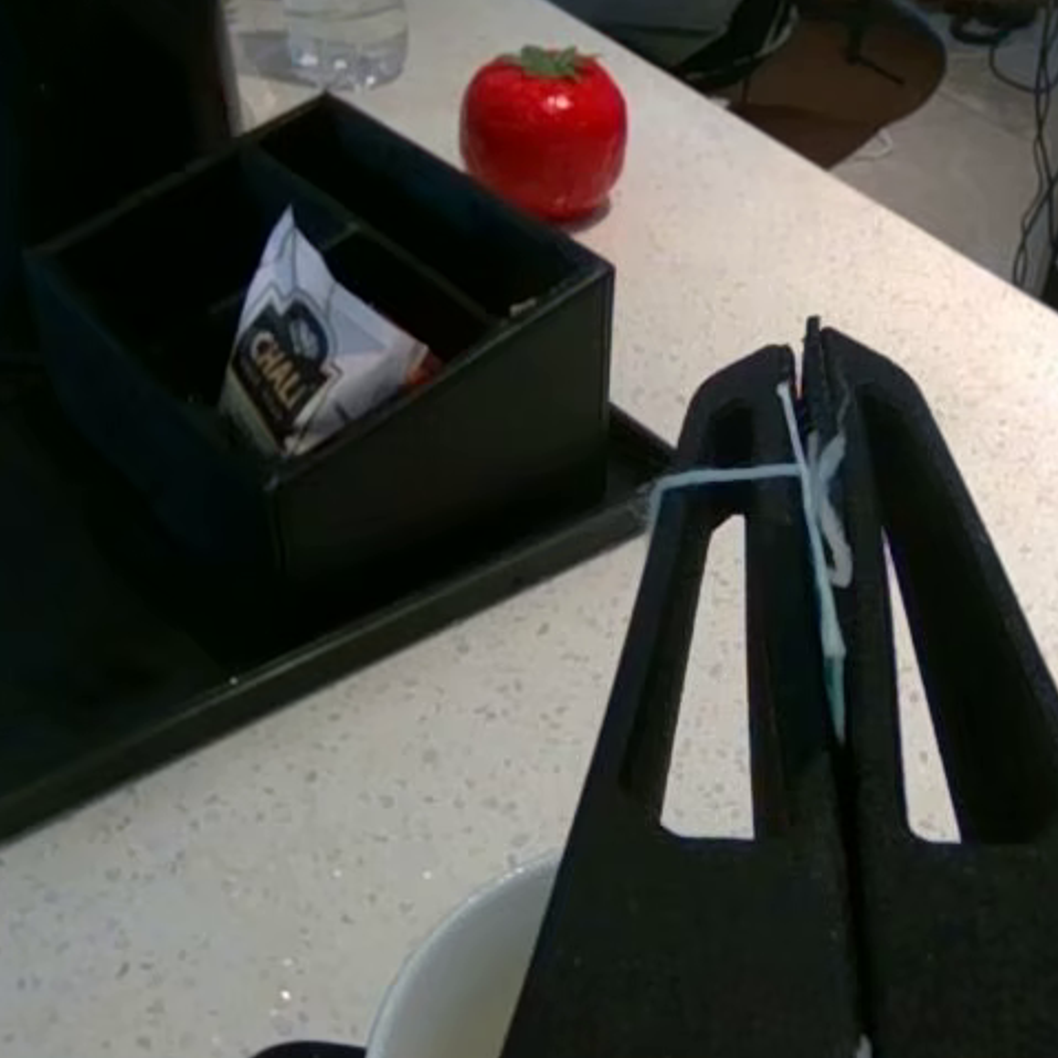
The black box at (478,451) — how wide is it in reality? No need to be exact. Approximately 0.16 m.
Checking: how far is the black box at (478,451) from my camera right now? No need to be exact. Approximately 0.42 m.
